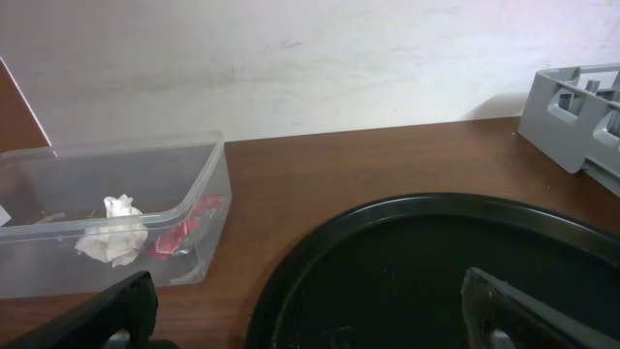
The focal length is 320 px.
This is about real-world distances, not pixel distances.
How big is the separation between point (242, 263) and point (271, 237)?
0.049 m

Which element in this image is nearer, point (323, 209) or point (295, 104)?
point (323, 209)

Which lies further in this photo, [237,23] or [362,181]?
[237,23]

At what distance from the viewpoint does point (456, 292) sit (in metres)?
0.281

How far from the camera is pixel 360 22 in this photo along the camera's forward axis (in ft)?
1.735

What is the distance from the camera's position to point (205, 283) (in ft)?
1.063

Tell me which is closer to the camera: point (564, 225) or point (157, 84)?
point (564, 225)

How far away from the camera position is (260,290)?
1.015 ft

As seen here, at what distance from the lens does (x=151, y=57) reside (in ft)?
1.831

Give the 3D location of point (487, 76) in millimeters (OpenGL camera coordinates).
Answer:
(324, 182, -573)

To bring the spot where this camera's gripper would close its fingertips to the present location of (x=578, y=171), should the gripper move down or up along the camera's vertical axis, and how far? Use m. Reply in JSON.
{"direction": "up", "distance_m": 0.040}

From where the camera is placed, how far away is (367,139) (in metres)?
0.591

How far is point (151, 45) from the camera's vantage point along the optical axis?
0.547 m

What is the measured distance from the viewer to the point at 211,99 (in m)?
0.598

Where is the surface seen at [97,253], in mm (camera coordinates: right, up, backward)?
(-197, -72, -286)

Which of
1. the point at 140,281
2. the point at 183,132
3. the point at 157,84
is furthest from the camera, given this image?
the point at 183,132

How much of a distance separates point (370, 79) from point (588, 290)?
1.423 feet

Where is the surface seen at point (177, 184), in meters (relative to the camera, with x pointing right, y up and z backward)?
(-0.194, -0.013, -0.454)

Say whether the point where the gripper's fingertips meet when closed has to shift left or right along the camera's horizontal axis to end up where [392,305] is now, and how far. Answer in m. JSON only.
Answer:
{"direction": "right", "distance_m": 0.073}

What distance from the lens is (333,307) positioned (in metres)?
0.279

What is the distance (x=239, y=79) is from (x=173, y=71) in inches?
4.72

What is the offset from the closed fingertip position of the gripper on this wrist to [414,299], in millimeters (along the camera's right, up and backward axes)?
(93, -77, -185)

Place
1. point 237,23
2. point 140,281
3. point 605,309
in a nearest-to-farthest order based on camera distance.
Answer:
point 140,281
point 605,309
point 237,23

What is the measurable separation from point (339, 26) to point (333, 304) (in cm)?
44.6

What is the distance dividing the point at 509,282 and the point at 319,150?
0.357m

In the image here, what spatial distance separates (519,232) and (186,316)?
352 mm

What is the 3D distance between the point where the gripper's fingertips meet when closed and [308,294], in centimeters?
21.4
